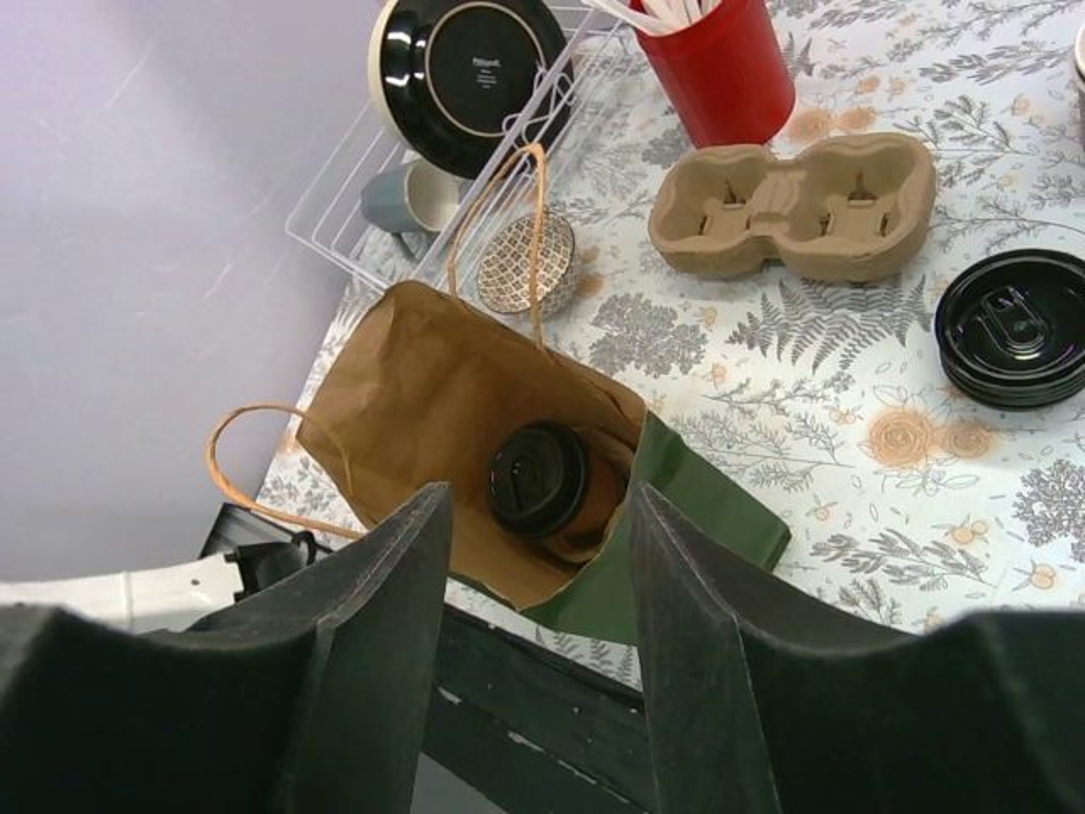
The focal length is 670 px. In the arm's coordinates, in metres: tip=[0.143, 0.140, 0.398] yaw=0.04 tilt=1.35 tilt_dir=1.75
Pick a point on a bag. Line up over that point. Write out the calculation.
Bag: at (431, 382)
Spot straight below the gripper: (858, 650)
Gap right in the image ~ -0.209 m
Gap up in the image ~ 0.171 m
Image right, in the arm's axes = (cos(yaw), sin(yaw)) = (cos(0.04), sin(0.04)) = (0.999, 0.040)
Image up, in the arm's axes = (-sin(yaw), cos(yaw)) = (-0.040, 0.999)
Move = gap right * image right + gap up * image up = -0.209 * (0.999, 0.040) + 0.171 * (-0.040, 0.999) = (-0.216, 0.162) m
Target = tip + move = (0.143, 0.140) + (-0.216, 0.162) = (-0.073, 0.302) m
Length of the move = sqrt((-0.216)**2 + 0.162**2) = 0.270 m
Lined up before the move (within 0.02 m)? 0.270 >= 0.02, so no
